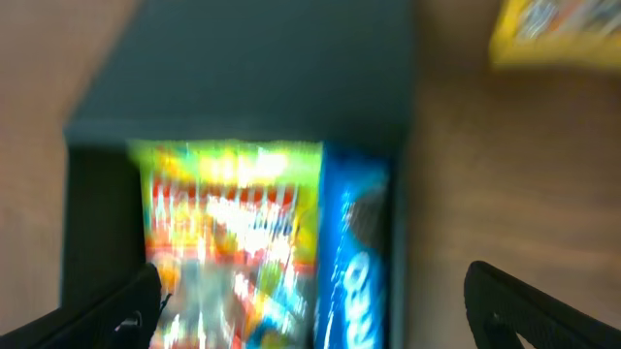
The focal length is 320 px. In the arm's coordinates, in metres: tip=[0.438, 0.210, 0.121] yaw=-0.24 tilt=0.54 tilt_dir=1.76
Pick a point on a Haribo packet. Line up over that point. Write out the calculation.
Haribo packet: at (228, 241)
Spot straight below the gripper: (346, 242)
Error right in the picture: about -0.087 m
Error up in the picture: about -0.008 m
Picture right, in the arm's axes = (cos(yaw), sin(yaw)) = (cos(-0.24), sin(-0.24)) = (0.971, -0.238)
Picture up, in the arm's axes = (-sin(yaw), cos(yaw)) = (0.238, 0.971)
Move = error right * picture right + error up * picture up = -0.087 * (0.971, -0.238) + (-0.008) * (0.238, 0.971) = (-0.086, 0.013) m
New position = tip + move = (0.438, 0.210) + (-0.086, 0.013) = (0.352, 0.223) m
Distance to move = sqrt((-0.086)^2 + 0.013^2) = 0.087 m
Already lined up (within 0.02 m)? 0.087 >= 0.02, so no
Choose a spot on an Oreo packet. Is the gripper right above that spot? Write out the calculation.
Oreo packet: at (359, 262)
Spot straight below the gripper: (346, 242)
Error right in the picture: about 0.007 m
Error up in the picture: about -0.012 m
Picture right, in the arm's axes = (cos(yaw), sin(yaw)) = (cos(-0.24), sin(-0.24)) = (0.971, -0.238)
Picture up, in the arm's axes = (-sin(yaw), cos(yaw)) = (0.238, 0.971)
Move = error right * picture right + error up * picture up = 0.007 * (0.971, -0.238) + (-0.012) * (0.238, 0.971) = (0.004, -0.013) m
New position = tip + move = (0.438, 0.210) + (0.004, -0.013) = (0.442, 0.197) m
Distance to move = sqrt(0.004^2 + (-0.013)^2) = 0.014 m
Lined up (within 0.02 m)? 0.014 < 0.02, so yes
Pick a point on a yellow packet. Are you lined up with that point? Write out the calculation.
Yellow packet: at (562, 28)
Spot straight below the gripper: (346, 242)
Error right in the picture: about 0.124 m
Error up in the picture: about 0.126 m
Picture right, in the arm's axes = (cos(yaw), sin(yaw)) = (cos(-0.24), sin(-0.24)) = (0.971, -0.238)
Picture up, in the arm's axes = (-sin(yaw), cos(yaw)) = (0.238, 0.971)
Move = error right * picture right + error up * picture up = 0.124 * (0.971, -0.238) + 0.126 * (0.238, 0.971) = (0.150, 0.093) m
New position = tip + move = (0.438, 0.210) + (0.150, 0.093) = (0.588, 0.303) m
Distance to move = sqrt(0.150^2 + 0.093^2) = 0.176 m
Lined up (within 0.02 m)? 0.176 >= 0.02, so no
